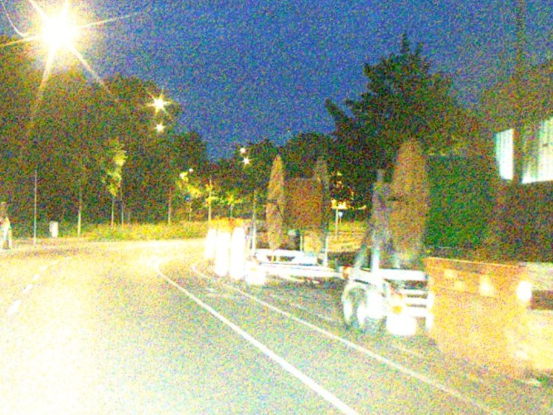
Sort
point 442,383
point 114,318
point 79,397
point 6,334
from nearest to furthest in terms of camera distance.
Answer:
point 79,397, point 442,383, point 6,334, point 114,318

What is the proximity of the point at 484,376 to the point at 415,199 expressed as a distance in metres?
6.11

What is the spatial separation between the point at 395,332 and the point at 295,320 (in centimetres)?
228

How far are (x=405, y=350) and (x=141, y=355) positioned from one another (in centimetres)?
382

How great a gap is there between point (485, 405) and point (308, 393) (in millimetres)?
1552

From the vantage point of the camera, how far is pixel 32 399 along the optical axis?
36.7 ft

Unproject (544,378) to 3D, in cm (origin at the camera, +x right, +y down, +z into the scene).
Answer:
(276, 170, 1448)

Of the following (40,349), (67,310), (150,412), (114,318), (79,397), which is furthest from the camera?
(67,310)

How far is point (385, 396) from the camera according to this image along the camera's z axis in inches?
488

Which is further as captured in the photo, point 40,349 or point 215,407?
point 40,349

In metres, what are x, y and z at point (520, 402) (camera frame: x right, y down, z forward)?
(2.19, 1.69, 12.56)

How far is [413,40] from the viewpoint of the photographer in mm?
69240

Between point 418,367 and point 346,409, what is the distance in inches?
160

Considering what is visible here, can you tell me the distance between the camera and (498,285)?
1520 centimetres

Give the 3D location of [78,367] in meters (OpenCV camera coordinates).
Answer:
(-2.02, 1.56, 13.59)

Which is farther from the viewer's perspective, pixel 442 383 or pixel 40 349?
pixel 40 349

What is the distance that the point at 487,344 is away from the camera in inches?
612

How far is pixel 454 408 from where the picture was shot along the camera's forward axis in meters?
11.9

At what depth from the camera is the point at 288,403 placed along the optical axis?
11.5 meters

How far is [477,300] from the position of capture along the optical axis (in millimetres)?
15846

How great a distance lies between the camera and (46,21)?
50259 mm

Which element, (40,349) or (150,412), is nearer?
(150,412)

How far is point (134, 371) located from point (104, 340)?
3.08 metres
